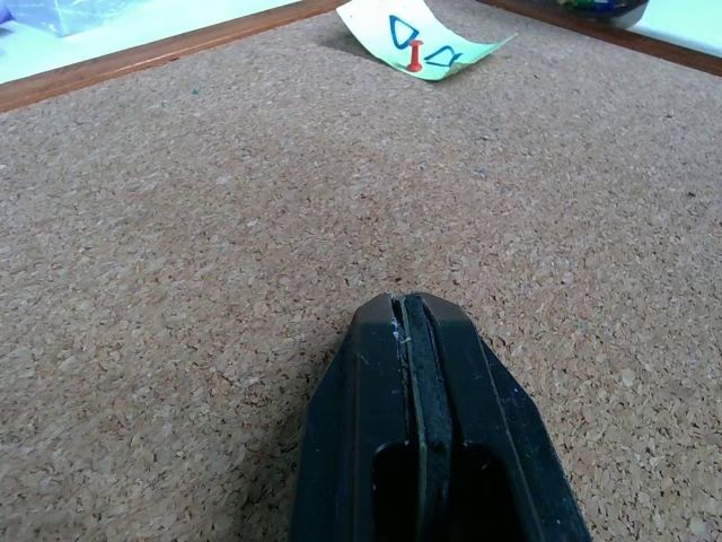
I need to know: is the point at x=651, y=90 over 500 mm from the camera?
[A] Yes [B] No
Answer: [B] No
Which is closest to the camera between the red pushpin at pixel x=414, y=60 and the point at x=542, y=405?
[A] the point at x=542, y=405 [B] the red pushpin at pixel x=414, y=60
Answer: [A] the point at x=542, y=405
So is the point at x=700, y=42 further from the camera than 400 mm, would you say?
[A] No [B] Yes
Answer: [A] No
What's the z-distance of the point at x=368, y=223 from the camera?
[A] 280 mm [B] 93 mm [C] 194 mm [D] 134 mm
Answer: [D] 134 mm
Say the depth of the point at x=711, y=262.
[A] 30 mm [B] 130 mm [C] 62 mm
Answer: [B] 130 mm
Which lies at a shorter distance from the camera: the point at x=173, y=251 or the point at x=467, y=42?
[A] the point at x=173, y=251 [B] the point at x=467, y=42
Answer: [A] the point at x=173, y=251
